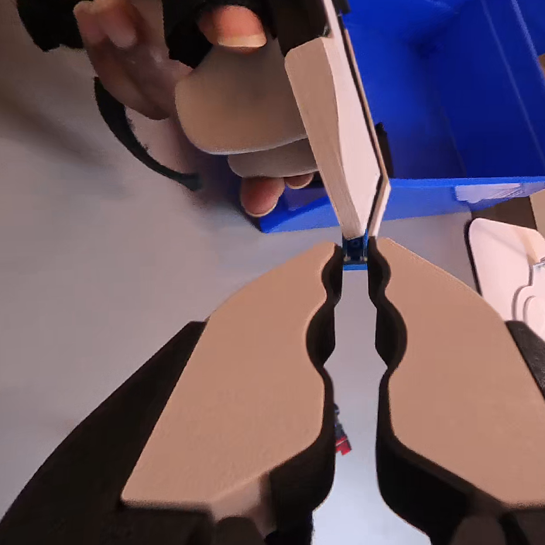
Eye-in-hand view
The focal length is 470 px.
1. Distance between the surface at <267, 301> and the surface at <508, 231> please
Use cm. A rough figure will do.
45 cm
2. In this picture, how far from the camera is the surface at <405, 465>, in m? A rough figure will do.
0.07 m
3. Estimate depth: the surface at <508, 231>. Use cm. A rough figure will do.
47 cm
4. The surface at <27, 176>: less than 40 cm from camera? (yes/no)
yes
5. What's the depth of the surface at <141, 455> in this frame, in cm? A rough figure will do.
7 cm
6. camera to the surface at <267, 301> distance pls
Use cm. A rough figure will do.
10 cm
